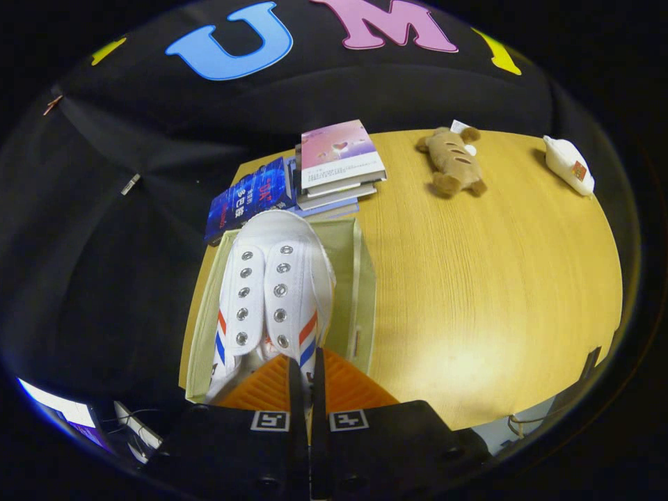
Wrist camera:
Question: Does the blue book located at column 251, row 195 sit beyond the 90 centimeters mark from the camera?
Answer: Nope

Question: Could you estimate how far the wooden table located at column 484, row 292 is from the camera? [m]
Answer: 0.311 meters

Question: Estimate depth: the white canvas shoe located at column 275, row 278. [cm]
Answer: 14.3 centimeters

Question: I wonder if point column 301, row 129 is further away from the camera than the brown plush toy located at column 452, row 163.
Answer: Yep

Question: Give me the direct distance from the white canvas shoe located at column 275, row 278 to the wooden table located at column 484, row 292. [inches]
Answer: 13.3 inches

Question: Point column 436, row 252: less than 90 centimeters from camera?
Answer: Yep

